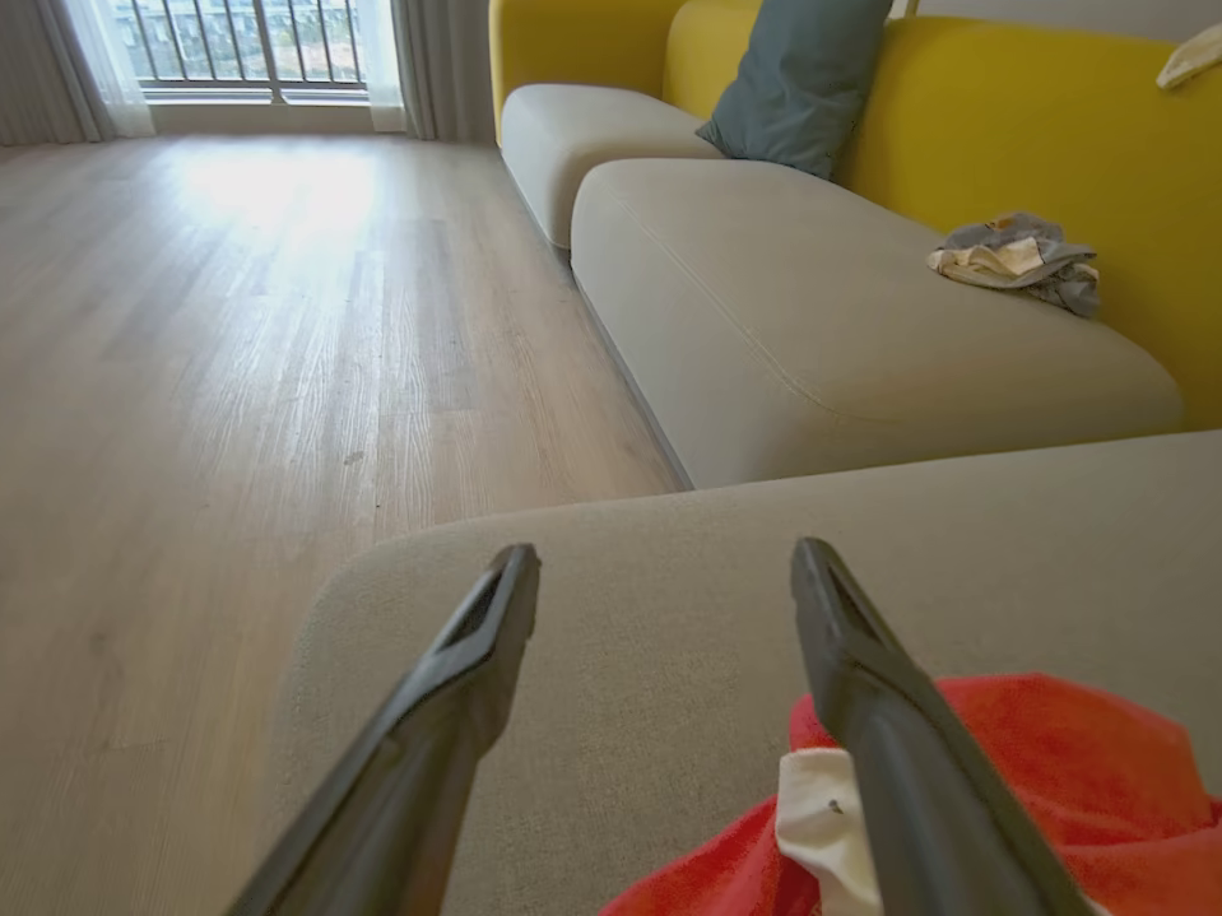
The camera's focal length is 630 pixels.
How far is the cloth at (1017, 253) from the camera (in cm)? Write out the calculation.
Actual span ≈ 18.2 cm
Edges: (949, 234), (1097, 276)
Span in the image = √((1097 − 949)² + (276 − 234)²) = 154 px
Depth = focal length × actual span / span in the image = 630 × 18.2 / 154 = 74.5 cm
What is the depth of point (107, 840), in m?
0.555
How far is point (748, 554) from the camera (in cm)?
39.3
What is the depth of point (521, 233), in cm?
192.7
